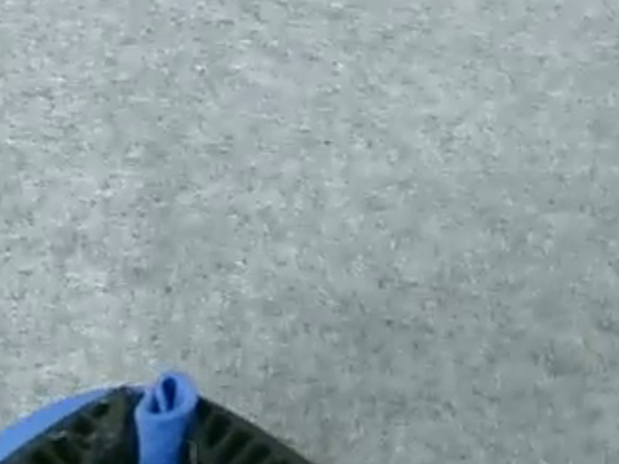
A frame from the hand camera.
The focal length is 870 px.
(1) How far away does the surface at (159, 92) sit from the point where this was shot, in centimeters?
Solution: 38.1cm.
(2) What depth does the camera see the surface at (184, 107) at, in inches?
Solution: 15.0in.
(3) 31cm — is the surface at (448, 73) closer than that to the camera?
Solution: No.
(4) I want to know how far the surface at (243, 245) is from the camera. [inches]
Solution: 14.1in.
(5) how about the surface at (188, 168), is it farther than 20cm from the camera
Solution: Yes.
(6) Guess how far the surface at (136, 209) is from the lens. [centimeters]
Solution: 35.6cm.
